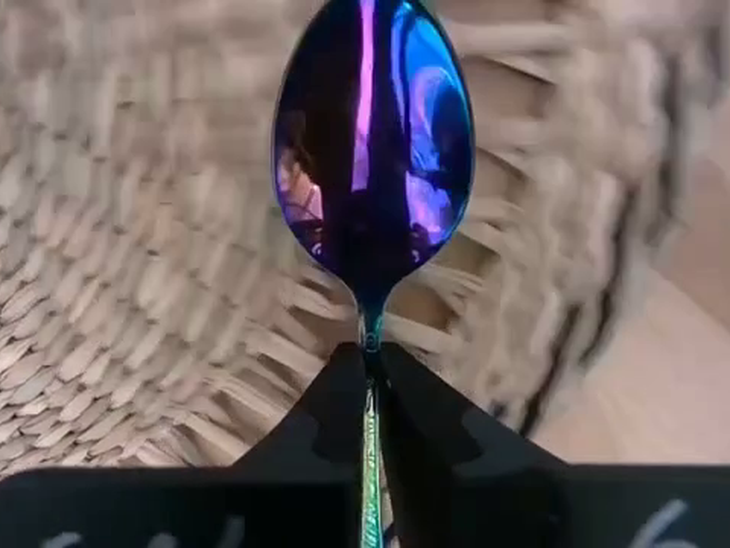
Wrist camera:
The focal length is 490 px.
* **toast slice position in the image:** No toast slice in view
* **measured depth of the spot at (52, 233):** 99 mm
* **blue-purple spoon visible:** Yes
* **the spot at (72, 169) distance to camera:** 96 mm
